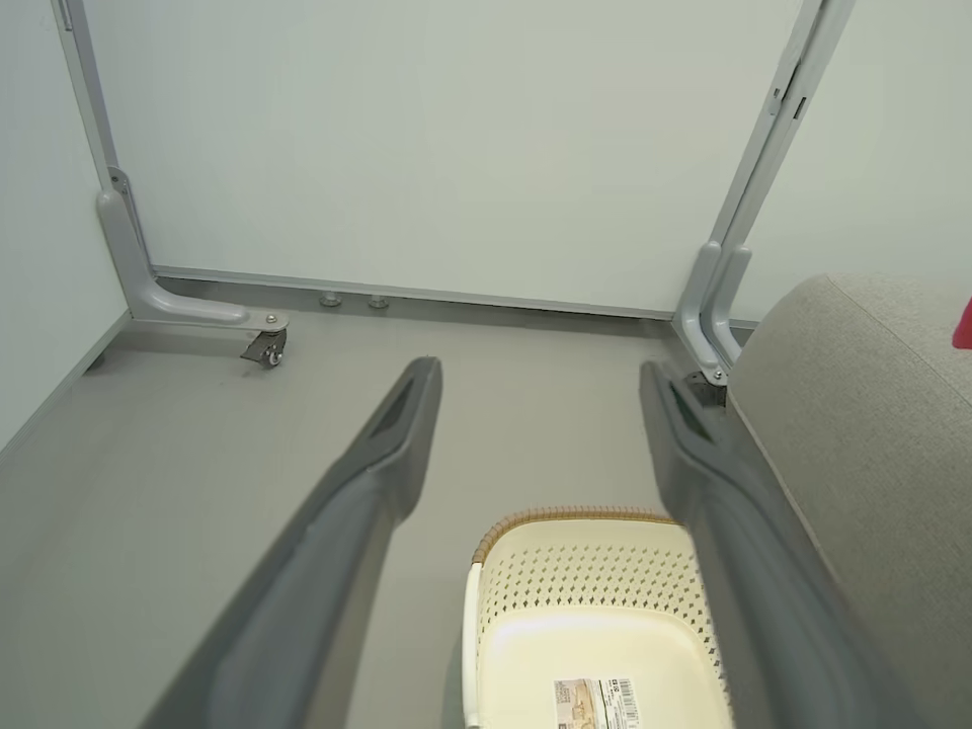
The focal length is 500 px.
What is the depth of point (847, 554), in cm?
48.9
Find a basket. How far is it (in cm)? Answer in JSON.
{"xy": [590, 656], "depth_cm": 50.5}
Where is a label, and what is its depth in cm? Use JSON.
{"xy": [594, 700], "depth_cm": 47.3}
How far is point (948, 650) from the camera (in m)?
0.381
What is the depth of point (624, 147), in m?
0.776
